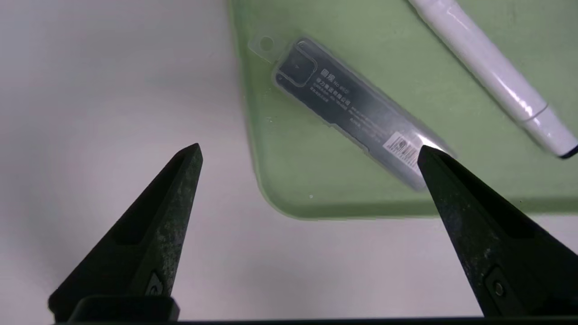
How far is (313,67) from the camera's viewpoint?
6.89 inches

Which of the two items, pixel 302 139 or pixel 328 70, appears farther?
pixel 302 139

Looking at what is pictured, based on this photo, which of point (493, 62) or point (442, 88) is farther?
point (442, 88)

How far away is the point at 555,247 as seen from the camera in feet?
0.237

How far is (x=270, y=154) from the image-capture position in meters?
0.216

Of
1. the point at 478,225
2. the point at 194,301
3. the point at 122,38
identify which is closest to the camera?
the point at 478,225

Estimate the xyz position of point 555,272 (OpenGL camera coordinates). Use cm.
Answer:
(6.1, -2.5, -6.6)

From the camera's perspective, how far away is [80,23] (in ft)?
0.668

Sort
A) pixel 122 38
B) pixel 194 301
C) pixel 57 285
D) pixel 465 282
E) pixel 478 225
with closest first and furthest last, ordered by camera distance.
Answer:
pixel 478 225 < pixel 122 38 < pixel 465 282 < pixel 194 301 < pixel 57 285

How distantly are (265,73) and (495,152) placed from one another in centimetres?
16.1

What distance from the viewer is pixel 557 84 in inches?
6.72

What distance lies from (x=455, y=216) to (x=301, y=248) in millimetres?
162

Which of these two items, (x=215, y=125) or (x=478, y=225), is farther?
(x=215, y=125)

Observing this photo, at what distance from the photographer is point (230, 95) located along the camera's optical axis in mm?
206

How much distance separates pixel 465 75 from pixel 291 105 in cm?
11.0

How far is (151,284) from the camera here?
0.074 metres

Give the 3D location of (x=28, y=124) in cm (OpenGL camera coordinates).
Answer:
(-21.7, 3.3, -24.0)

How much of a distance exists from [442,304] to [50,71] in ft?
1.194

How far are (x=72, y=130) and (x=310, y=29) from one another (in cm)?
20.7

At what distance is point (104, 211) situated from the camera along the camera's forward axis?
0.261 metres

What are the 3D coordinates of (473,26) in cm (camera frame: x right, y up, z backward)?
(9.9, 7.4, -15.4)

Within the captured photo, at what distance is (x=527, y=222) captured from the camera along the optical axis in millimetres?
80

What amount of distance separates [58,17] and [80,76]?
0.133ft
